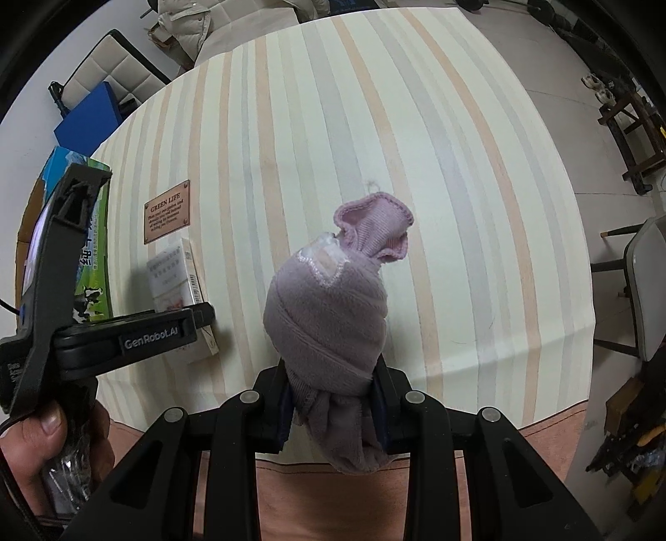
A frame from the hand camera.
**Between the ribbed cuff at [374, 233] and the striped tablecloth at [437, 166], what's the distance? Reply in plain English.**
That's roughly 0.118 m.

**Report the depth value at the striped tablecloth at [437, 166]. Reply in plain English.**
0.161 m.

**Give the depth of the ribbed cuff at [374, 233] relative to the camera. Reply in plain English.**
0.087 m, roughly.

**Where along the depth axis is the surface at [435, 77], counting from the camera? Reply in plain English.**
About 0.159 m from the camera.

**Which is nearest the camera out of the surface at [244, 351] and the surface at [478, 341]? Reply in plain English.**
The surface at [478, 341] sits closer.

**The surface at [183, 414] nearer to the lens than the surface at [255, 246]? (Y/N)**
Y.

